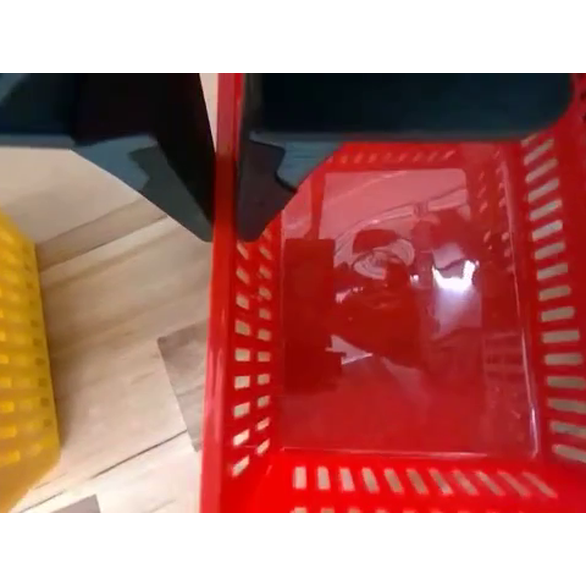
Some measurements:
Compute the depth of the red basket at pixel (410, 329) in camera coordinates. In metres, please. approx. 0.166m
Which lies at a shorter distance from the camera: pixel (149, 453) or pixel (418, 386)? pixel (149, 453)
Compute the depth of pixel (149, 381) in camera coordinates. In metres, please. approx. 0.144m
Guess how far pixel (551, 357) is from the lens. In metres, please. approx. 0.158m
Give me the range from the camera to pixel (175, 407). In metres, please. approx. 0.142m
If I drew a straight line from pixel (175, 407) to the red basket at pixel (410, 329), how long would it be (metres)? approx. 0.098m
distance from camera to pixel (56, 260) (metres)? approx. 0.155m
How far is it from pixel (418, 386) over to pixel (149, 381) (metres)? approx. 0.105m
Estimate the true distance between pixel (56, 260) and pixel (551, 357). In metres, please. approx. 0.200m
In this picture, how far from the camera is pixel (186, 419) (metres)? approx. 0.145m
